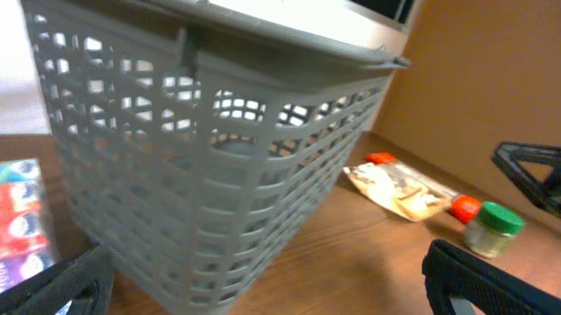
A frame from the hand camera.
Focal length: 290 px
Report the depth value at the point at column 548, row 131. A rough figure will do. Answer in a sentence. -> It's 739 millimetres away.
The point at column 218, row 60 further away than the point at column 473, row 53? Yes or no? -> No.
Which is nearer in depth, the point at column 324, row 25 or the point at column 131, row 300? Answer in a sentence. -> The point at column 131, row 300 is nearer the lens.
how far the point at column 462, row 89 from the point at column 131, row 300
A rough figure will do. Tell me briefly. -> roughly 1009 millimetres
